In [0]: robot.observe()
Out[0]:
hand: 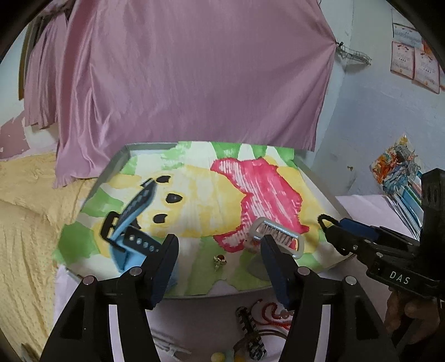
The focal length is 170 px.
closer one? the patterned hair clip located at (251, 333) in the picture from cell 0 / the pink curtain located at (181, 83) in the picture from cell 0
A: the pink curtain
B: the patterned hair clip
B: the patterned hair clip

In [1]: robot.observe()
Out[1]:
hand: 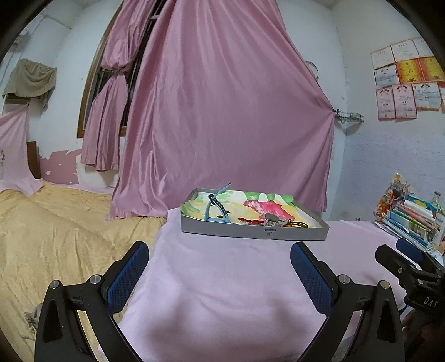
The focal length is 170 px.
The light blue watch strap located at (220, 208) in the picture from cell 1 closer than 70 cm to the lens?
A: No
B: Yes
B: Yes

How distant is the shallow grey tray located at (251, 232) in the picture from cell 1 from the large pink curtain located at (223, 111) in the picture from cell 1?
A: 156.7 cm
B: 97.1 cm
B: 97.1 cm

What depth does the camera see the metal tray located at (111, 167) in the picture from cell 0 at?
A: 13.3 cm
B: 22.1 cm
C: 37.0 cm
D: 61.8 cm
B: 22.1 cm

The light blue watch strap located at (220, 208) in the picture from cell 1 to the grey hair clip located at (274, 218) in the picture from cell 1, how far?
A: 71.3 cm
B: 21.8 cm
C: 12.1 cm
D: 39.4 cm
C: 12.1 cm

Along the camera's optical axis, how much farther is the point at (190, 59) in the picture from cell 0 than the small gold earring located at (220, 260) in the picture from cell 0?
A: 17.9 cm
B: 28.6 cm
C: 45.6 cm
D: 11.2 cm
C: 45.6 cm

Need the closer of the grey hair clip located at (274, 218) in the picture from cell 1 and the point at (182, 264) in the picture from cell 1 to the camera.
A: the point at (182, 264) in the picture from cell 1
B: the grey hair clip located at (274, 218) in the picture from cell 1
A: the point at (182, 264) in the picture from cell 1

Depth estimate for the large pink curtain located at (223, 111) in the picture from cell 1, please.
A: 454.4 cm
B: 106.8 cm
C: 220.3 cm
B: 106.8 cm

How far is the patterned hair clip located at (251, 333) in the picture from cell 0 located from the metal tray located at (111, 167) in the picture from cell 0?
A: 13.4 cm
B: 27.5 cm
B: 27.5 cm

